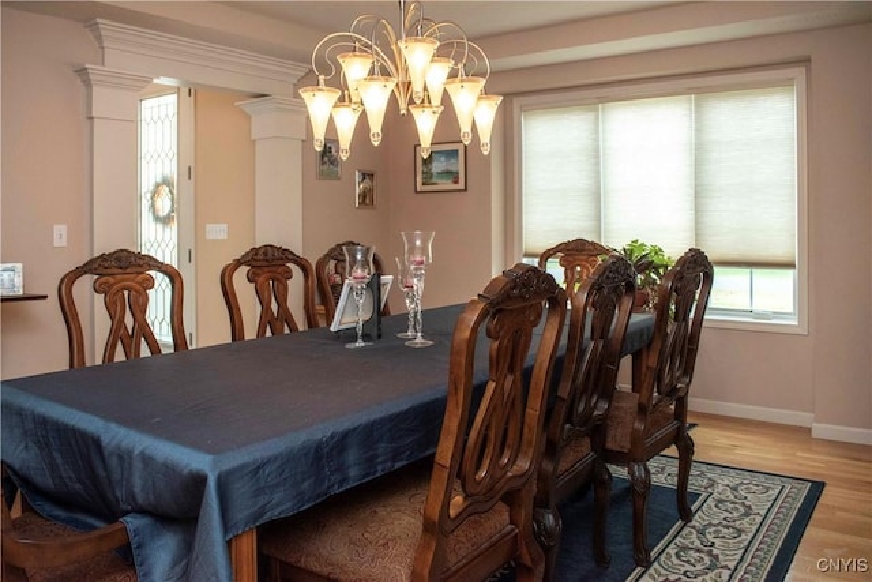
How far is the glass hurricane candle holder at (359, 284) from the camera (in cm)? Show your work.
Edges: (357, 244), (357, 347)
True size: about 37.3 cm
Apparent size = 347 - 244 = 103 px
Focal length: about 700 px
Depth = focal length * true size / apparent size = 700 * 37.3 / 103 = 253.5 cm
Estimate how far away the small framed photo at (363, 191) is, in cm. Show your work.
Edges: (365, 170), (365, 207)
True size: about 28.8 cm
Apparent size = 207 - 170 = 37 px
Depth = focal length * true size / apparent size = 700 * 28.8 / 37 = 544.9 cm
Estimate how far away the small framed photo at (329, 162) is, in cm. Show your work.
Edges: (330, 139), (329, 180)
True size: about 30.3 cm
Apparent size = sqrt((330 - 329)^2 + (180 - 139)^2) = 41 px
Depth = focal length * true size / apparent size = 700 * 30.3 / 41 = 517.3 cm
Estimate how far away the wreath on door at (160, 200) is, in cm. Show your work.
Edges: (164, 177), (164, 224)
True size: about 38.3 cm
Apparent size = 224 - 177 = 47 px
Depth = focal length * true size / apparent size = 700 * 38.3 / 47 = 570.4 cm
